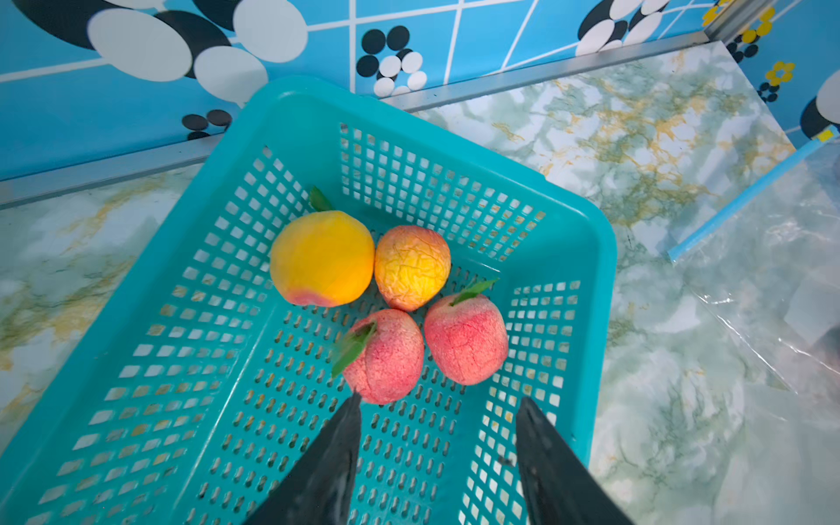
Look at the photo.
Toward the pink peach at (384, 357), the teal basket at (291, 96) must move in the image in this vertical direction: down.
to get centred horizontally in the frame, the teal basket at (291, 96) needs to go right.
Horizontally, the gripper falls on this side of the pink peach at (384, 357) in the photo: right
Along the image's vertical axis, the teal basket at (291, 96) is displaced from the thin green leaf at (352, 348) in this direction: up.
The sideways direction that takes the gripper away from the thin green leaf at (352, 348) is right.
